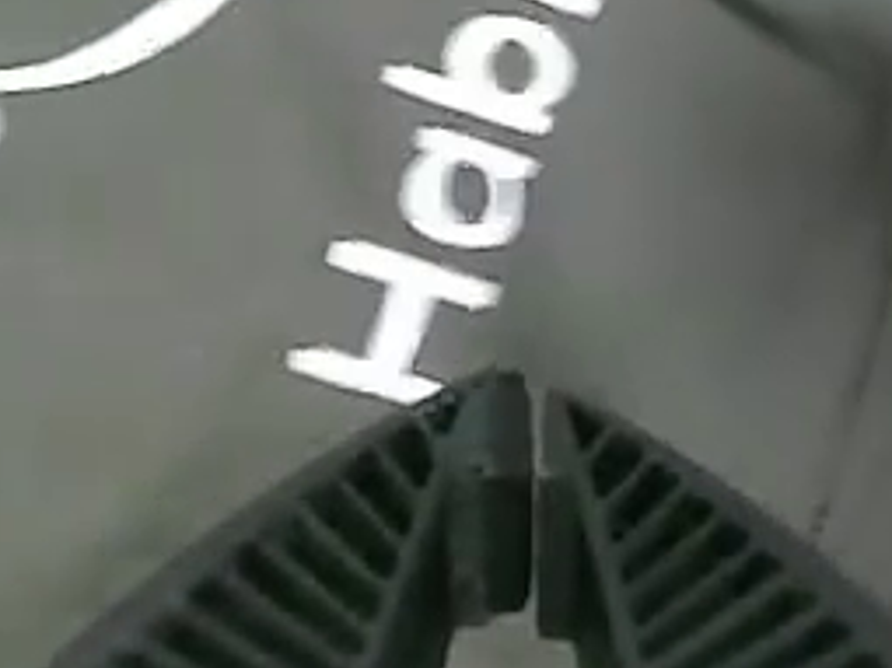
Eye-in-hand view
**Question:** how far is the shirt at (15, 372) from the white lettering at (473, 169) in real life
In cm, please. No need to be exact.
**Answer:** Roughly 6 cm

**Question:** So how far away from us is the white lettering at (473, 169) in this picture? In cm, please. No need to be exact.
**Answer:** Roughly 20 cm

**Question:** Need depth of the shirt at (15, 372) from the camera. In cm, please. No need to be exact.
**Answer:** Roughly 18 cm

